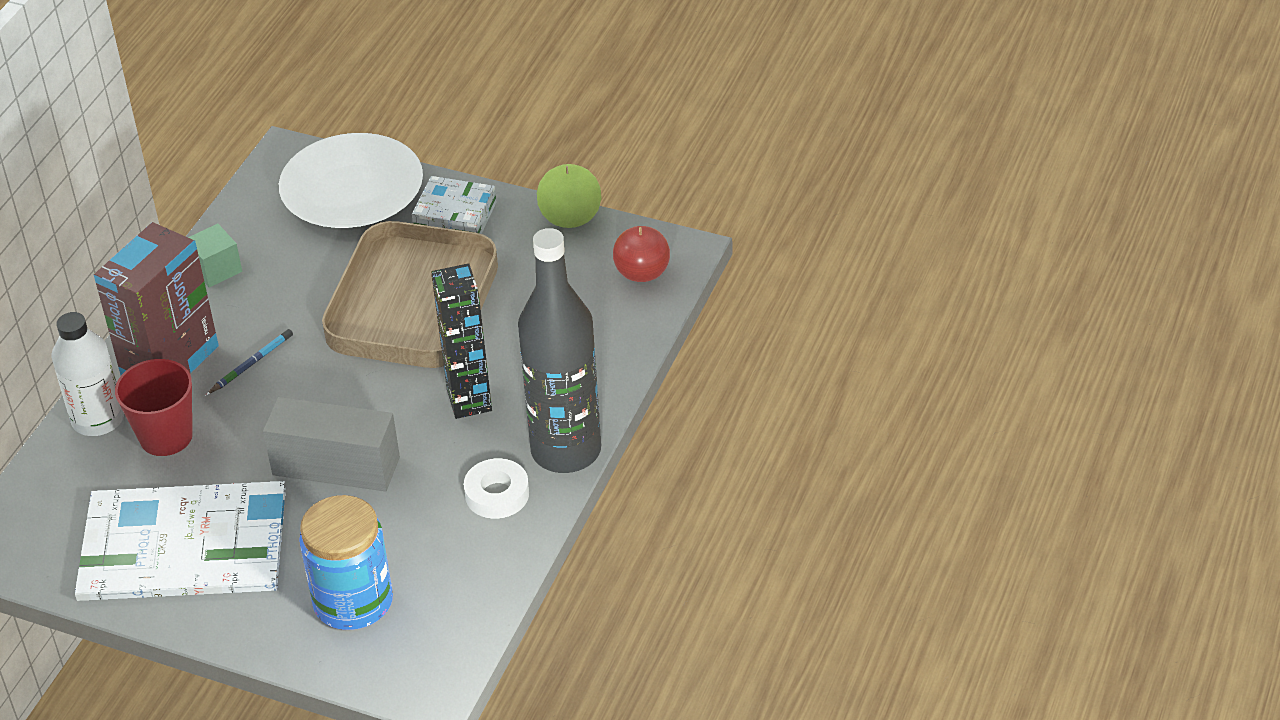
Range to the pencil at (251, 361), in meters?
The camera sees the pencil at (251, 361) at a depth of 2.69m.
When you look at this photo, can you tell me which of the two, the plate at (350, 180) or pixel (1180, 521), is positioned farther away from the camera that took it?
Of the plate at (350, 180) and pixel (1180, 521), the one sitting further away is pixel (1180, 521).
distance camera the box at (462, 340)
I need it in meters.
The box at (462, 340) sits 2.55m from the camera.
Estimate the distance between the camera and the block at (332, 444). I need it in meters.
Relative to the camera, the block at (332, 444) sits at a depth of 2.53m.
